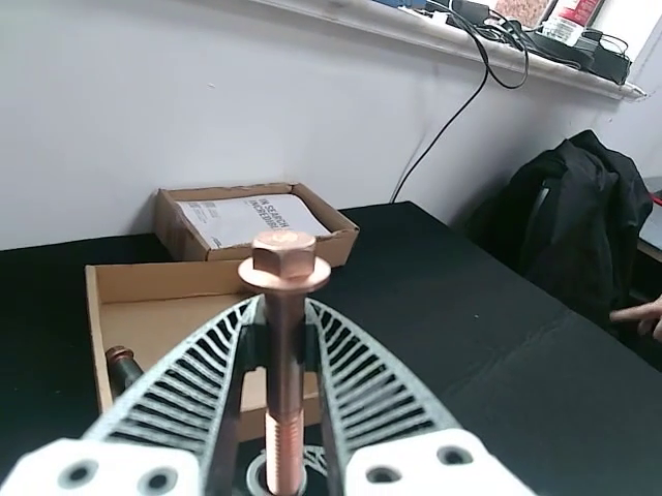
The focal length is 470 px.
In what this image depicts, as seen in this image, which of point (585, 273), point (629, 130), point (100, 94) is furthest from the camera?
point (629, 130)

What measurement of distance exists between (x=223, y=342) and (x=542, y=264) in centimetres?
82.8

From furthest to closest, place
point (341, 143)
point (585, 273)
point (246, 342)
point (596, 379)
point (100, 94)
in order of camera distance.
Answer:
1. point (585, 273)
2. point (341, 143)
3. point (596, 379)
4. point (100, 94)
5. point (246, 342)

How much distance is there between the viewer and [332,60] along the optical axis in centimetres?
54.4

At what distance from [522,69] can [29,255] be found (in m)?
0.77

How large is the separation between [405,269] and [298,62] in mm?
279

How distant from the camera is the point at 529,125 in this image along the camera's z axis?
0.92m

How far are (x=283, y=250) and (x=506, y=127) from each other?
0.86 metres

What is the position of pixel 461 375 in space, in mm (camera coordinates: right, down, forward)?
(135, 129, 452)

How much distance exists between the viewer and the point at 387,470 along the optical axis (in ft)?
0.24

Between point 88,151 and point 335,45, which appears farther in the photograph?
point 335,45

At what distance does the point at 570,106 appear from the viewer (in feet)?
3.24

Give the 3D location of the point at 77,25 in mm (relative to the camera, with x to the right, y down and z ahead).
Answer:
(-191, -169, 369)

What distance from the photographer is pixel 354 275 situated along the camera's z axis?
21.32 inches

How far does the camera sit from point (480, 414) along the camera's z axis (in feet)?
1.36

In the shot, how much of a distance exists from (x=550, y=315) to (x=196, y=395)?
2.054 feet

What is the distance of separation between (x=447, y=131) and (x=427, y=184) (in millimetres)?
95

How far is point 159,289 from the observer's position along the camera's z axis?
0.40m

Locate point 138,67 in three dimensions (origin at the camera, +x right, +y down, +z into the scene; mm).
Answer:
(-162, -153, 417)

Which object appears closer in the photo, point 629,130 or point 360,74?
point 360,74

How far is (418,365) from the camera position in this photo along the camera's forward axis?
1.458 ft

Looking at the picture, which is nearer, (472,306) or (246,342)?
(246,342)

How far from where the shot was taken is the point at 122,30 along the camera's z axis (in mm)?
393
